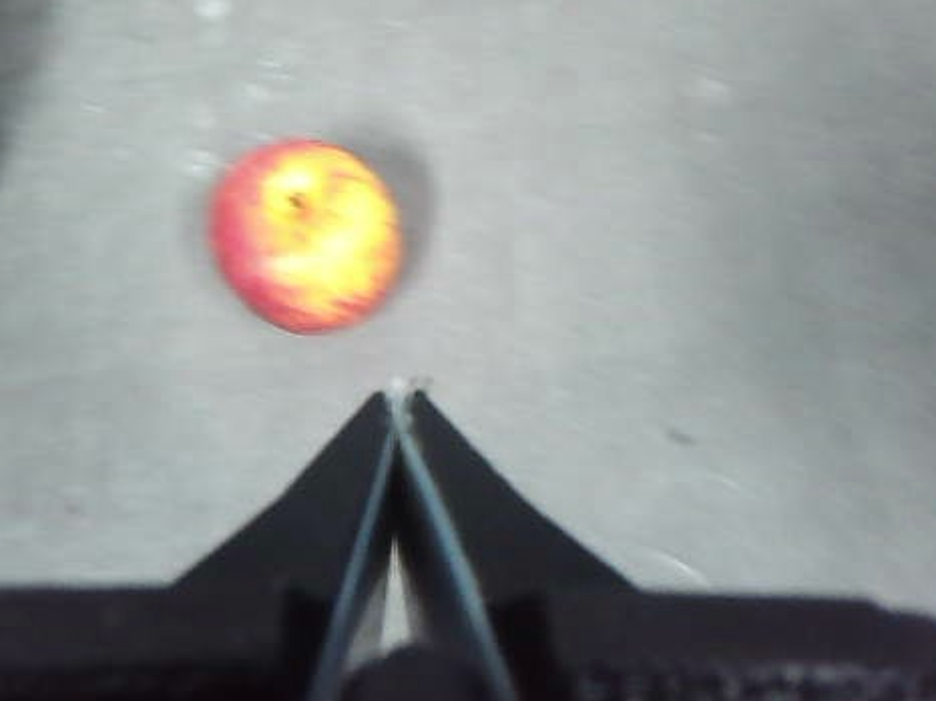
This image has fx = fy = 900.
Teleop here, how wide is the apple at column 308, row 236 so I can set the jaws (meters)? 0.074
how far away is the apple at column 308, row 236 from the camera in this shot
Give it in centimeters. 33.8
